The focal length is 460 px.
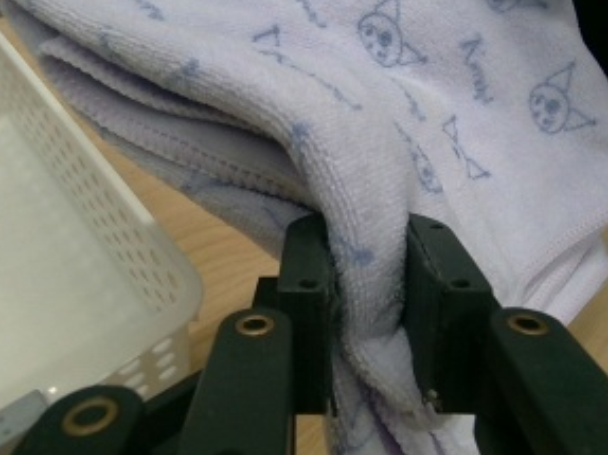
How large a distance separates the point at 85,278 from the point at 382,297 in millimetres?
231

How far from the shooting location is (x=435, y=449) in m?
0.096

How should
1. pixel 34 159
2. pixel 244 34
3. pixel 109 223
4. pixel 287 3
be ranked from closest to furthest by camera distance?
1. pixel 244 34
2. pixel 287 3
3. pixel 109 223
4. pixel 34 159

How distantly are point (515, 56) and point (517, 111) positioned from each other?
20 mm

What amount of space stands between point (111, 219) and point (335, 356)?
0.609 ft

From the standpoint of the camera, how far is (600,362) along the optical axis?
285 mm

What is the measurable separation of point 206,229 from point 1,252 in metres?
0.121

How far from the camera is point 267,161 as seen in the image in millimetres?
105

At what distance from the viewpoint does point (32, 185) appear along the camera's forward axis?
0.315m

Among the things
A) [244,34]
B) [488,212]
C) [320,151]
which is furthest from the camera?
[488,212]

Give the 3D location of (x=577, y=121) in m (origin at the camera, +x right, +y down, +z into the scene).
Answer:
(0.107, -0.042, 0.176)

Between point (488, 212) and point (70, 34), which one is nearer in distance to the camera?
point (70, 34)

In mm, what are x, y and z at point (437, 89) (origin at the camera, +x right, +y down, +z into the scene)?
(49, -50, 167)

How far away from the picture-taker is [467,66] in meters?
0.166

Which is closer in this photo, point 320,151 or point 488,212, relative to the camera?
point 320,151

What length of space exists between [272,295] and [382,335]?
0.025 metres

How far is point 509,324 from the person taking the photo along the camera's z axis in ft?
0.228

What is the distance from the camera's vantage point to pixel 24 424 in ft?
0.478

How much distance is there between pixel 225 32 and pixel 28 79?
0.209m

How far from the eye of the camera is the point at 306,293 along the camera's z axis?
2.98 inches

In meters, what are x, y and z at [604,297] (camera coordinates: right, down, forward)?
(0.216, 0.050, 0.321)

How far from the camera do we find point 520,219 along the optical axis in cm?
16.6
